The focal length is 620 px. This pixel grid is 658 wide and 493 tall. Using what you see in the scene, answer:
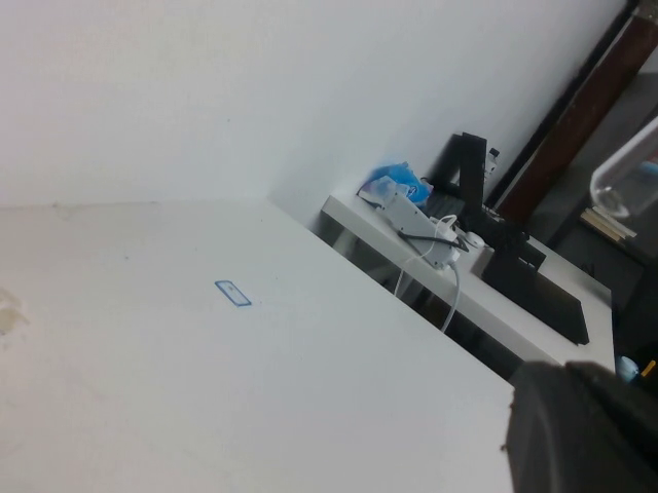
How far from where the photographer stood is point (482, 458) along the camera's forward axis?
1.764 feet

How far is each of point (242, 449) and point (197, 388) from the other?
56mm

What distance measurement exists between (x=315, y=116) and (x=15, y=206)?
1.305ft

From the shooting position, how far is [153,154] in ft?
1.992

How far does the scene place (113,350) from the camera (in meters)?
0.417

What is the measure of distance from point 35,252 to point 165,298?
0.332 feet

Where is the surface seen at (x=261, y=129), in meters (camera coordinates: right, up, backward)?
(-0.080, 0.140, -0.725)

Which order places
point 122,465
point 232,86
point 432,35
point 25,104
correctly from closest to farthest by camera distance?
point 122,465 → point 25,104 → point 232,86 → point 432,35

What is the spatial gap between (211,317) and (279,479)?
0.551ft

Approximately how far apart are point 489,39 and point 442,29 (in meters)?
0.217

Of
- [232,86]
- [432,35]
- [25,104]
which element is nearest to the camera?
[25,104]

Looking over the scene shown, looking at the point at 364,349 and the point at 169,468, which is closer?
the point at 169,468

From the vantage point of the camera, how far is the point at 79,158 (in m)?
0.538

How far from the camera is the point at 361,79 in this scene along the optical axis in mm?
844

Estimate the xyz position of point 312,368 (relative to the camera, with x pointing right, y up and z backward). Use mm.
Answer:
(-15, -99, -525)

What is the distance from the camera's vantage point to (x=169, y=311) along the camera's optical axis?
0.491 metres

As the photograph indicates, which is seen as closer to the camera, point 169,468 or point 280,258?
point 169,468

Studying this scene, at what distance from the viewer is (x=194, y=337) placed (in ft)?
1.566

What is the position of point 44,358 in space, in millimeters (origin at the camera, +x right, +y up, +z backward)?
(-171, -65, -378)

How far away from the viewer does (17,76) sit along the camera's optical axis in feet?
1.483

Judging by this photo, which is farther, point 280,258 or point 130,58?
point 280,258

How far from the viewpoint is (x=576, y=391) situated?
0.324ft

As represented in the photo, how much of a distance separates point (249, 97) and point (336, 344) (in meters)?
0.282
